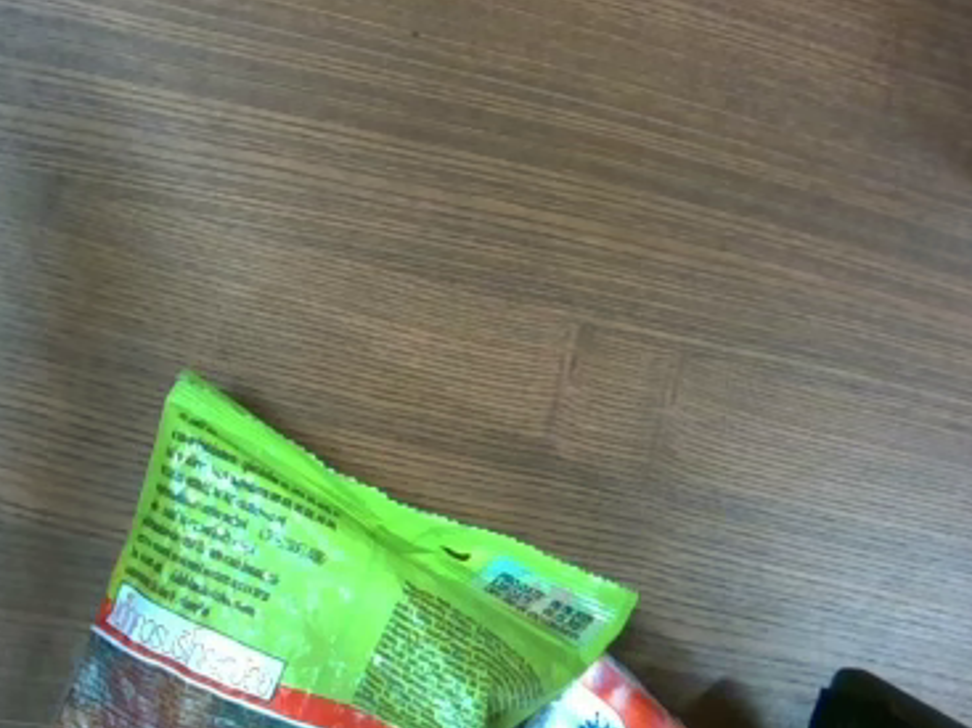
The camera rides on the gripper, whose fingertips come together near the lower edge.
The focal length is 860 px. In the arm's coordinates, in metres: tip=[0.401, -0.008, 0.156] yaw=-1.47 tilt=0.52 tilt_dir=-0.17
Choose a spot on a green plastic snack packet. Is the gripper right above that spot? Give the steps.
Green plastic snack packet: pixel (337, 634)
Spot straight below the gripper: (310, 564)
Error right in the picture ≈ 0.008 m
Error up in the picture ≈ -0.018 m
Picture right, in the arm's axes = (cos(yaw), sin(yaw)) = (cos(-1.47), sin(-1.47)) = (0.101, -0.995)
Picture up, in the arm's axes = (-sin(yaw), cos(yaw)) = (0.995, 0.101)
Move = error right × picture right + error up × picture up = 0.008 × (0.101, -0.995) + (-0.018) × (0.995, 0.101) = (-0.017, -0.010) m
Goal = tip + move = (0.401, -0.008) + (-0.017, -0.010) = (0.384, -0.018) m
Distance to move = √((-0.017)² + (-0.010)²) = 0.01972 m
Lined up (within 0.02 m)? 0.01972 < 0.02, so yes
